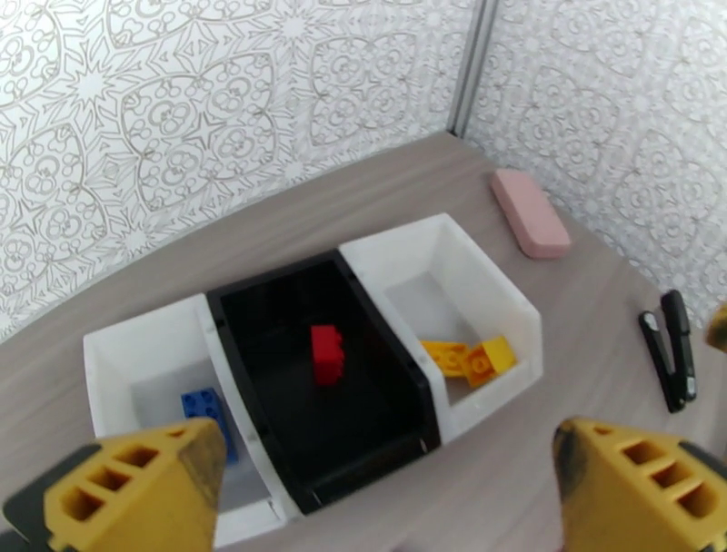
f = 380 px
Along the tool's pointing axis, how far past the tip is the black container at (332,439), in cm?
About 12.7 centimetres, forward only.
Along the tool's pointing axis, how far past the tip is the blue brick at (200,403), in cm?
About 12.8 centimetres, forward only.
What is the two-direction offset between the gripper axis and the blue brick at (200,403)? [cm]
In the gripper's own frame, pointing the fingers straight at the blue brick at (200,403) calls for a shift of 15.0 centimetres to the left and 14.0 centimetres down.
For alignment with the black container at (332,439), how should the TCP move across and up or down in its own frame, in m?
Move the gripper 0.042 metres to the left and 0.173 metres down.
